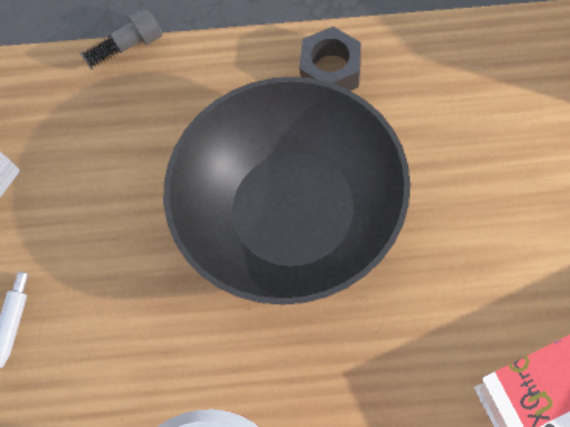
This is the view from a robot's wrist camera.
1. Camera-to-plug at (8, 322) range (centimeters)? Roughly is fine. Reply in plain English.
Maybe 39 cm.
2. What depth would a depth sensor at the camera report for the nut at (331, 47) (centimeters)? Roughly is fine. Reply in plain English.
The camera is 43 cm from the nut at (331, 47).
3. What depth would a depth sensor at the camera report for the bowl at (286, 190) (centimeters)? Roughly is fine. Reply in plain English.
Approximately 41 cm.
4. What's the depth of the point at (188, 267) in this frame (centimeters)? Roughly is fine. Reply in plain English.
Depth: 40 cm.
